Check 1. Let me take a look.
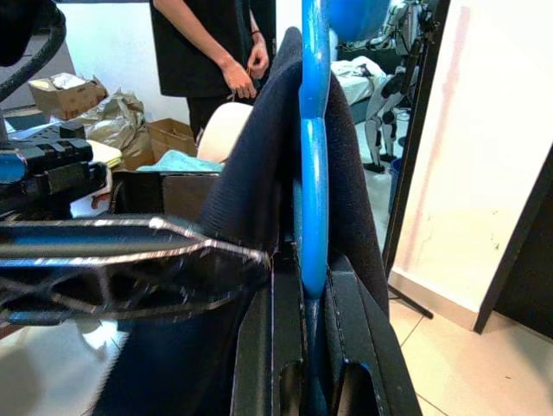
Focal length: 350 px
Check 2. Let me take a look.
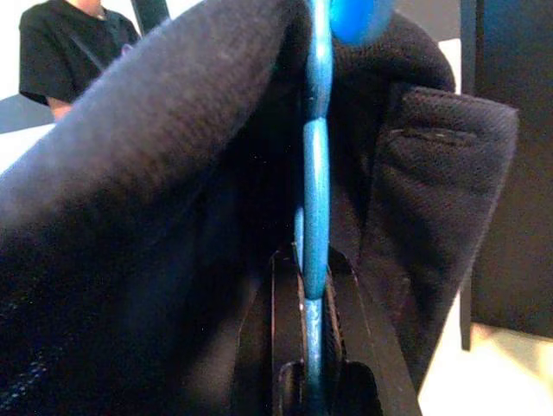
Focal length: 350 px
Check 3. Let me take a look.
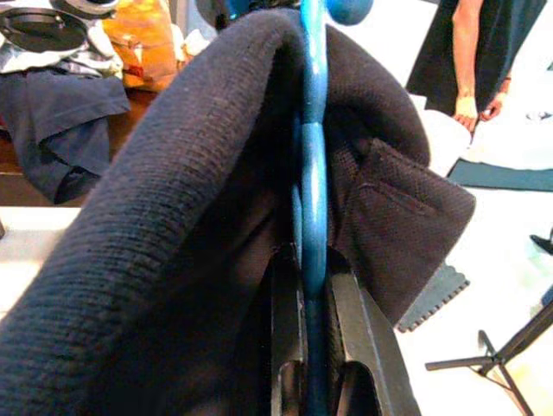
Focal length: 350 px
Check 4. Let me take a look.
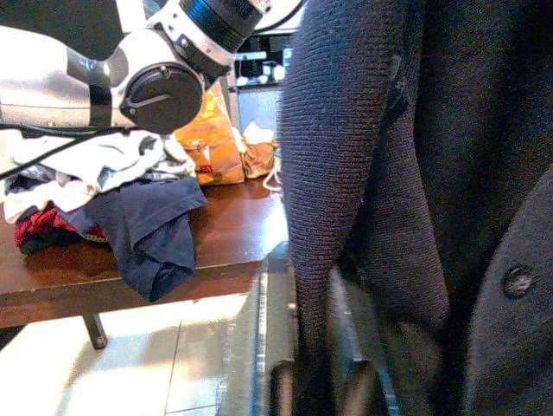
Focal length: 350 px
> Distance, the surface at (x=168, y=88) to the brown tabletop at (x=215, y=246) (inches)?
15.4 in
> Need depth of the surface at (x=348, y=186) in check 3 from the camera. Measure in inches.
4.5 in
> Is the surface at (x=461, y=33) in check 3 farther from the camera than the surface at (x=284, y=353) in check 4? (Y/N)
Y
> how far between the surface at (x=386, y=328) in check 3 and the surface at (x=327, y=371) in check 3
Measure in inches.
0.6 in
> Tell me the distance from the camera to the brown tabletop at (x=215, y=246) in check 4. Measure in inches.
25.4 in
